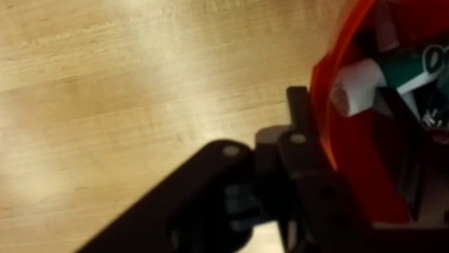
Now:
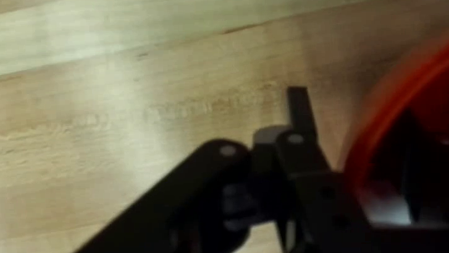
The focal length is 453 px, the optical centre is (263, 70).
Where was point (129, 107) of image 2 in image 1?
[190, 0]
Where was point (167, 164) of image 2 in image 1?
[225, 49]
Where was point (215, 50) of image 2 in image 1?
out of view
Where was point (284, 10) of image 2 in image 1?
out of view
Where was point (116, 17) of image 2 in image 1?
out of view
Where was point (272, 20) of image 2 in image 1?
out of view
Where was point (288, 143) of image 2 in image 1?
on the gripper
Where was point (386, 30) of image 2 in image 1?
out of view
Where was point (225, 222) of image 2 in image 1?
on the gripper
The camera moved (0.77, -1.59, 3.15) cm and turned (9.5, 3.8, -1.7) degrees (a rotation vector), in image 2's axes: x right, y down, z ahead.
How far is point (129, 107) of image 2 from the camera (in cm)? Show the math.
Match in image 1: (190, 0)
Lens distortion: small
Without the rotation = (190, 0) rotated by (-9.5, -3.8, 1.7) degrees = (161, 73)
Disparity in y = 73 - 107 = -34 px
Pixels from centre = 73 - 70 = 3 px
Depth = (focal length × move down - pixels from centre × move ahead) / disparity = (453 × (-1.59) - 3 × 3.15) / (-34) = (-720.27 - 9.45) / (-34) = -729.72 / (-34) = 21.5 cm
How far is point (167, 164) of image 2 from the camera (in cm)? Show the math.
Match in image 1: (225, 49)
Lens distortion: small
Without the rotation = (225, 49) rotated by (-9.5, -3.8, 1.7) degrees = (194, 123)
Disparity in y = 123 - 164 = -41 px
Pixels from centre = 123 - 70 = 53 px
Depth = (focal length × move down - pixels from centre × move ahead) / disparity = (453 × (-1.59) - 53 × 3.15) / (-41) = (-720.27 - 166.95) / (-41) = -887.22 / (-41) = 21.6 cm
